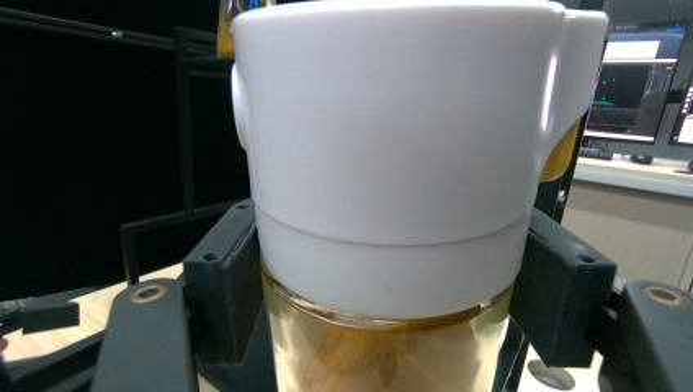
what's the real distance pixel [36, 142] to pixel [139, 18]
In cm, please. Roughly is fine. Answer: 47
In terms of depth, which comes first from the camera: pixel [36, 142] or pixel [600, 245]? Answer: pixel [36, 142]
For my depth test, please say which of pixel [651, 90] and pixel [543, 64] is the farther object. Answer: pixel [651, 90]
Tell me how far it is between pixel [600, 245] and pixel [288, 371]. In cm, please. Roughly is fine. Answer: 149
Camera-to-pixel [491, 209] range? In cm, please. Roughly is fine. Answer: 6
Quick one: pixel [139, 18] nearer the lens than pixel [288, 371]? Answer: No
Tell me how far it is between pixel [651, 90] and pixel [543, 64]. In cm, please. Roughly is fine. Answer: 212
